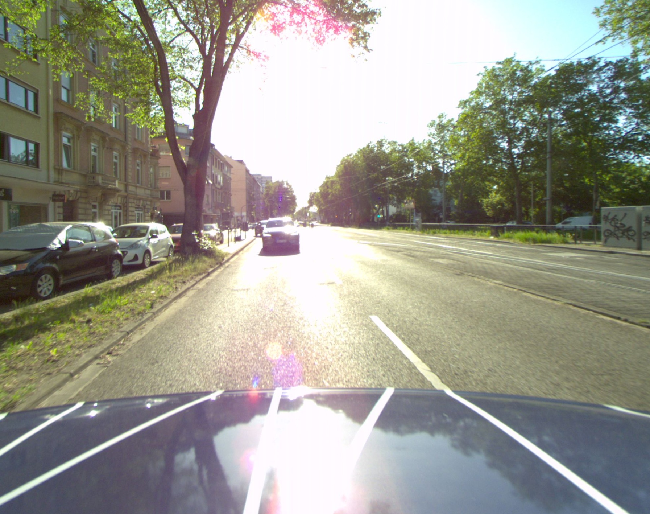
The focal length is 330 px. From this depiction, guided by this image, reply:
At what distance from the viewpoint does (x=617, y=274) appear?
30.8ft

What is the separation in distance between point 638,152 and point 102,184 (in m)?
35.9

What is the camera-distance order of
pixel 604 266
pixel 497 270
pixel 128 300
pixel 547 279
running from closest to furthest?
1. pixel 128 300
2. pixel 547 279
3. pixel 497 270
4. pixel 604 266

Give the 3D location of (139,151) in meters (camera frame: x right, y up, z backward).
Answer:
(-15.37, 8.60, -24.46)

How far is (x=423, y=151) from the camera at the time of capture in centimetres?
5293

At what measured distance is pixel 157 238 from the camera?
36.6 feet

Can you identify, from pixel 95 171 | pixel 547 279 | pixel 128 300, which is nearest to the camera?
pixel 128 300

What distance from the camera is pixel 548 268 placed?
33.2 ft

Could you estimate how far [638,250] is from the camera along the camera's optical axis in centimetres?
1449

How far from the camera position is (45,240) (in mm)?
6011

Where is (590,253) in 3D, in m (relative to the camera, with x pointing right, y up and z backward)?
(9.90, 0.24, -14.25)

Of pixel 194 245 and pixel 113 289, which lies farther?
pixel 194 245

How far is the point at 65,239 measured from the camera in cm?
633

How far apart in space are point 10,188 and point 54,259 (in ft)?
38.7

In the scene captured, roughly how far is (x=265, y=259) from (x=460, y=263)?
23.4ft

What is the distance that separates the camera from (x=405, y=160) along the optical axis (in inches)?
2705

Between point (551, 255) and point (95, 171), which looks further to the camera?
point (95, 171)

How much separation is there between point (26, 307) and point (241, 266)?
6839 millimetres

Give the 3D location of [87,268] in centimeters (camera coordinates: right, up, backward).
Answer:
(-545, -28, -690)

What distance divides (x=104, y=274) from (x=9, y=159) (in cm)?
1184

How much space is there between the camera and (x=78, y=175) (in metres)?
17.6

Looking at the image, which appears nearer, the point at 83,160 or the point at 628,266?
the point at 628,266

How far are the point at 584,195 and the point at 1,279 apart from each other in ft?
225
